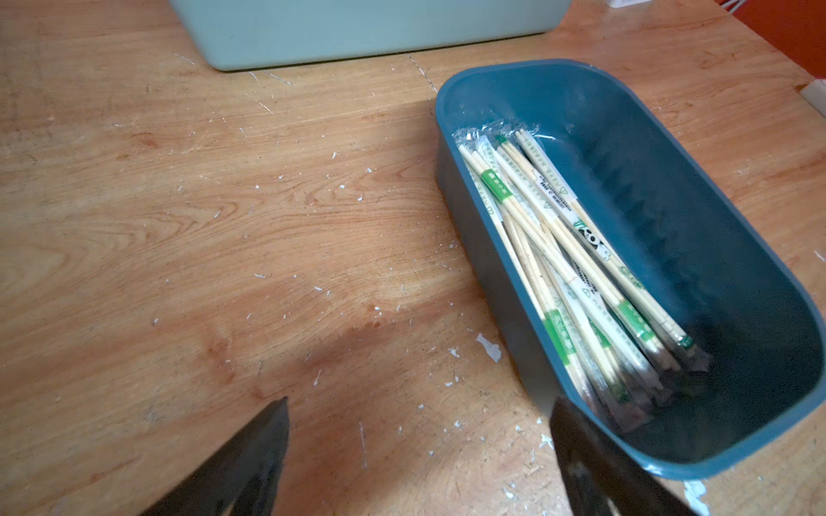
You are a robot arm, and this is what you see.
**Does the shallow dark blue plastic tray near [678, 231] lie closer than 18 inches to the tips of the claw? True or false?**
True.

